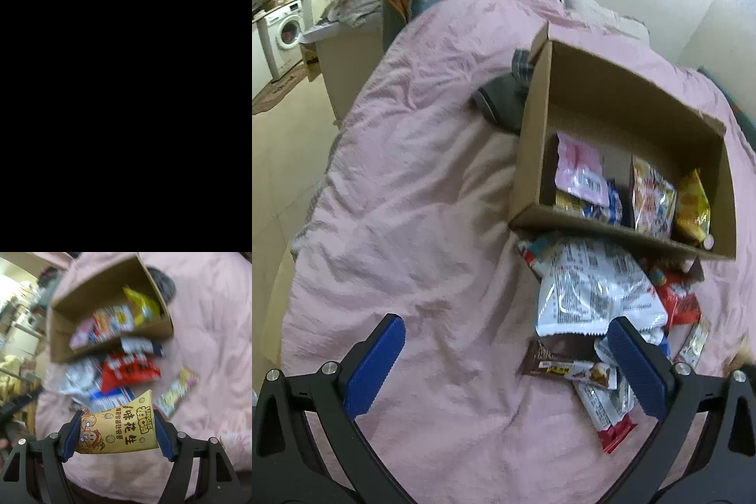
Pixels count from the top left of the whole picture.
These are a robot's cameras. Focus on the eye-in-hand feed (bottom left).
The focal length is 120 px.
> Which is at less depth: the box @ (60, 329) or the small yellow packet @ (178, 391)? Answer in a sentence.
It looks like the small yellow packet is nearer.
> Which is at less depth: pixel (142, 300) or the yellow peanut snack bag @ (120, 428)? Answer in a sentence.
It looks like the yellow peanut snack bag @ (120, 428) is nearer.
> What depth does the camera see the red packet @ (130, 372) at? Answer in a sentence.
The depth is 7.5 in.
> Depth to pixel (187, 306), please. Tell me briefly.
Estimated at 8.5 in.
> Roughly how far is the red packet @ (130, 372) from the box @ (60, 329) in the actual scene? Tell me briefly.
Roughly 10.0 in in a straight line.
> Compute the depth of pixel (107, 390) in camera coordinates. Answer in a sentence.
It's roughly 7.8 in from the lens.
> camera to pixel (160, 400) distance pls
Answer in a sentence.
Its depth is about 7.4 in.
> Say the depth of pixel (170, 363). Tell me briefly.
8.0 in from the camera.
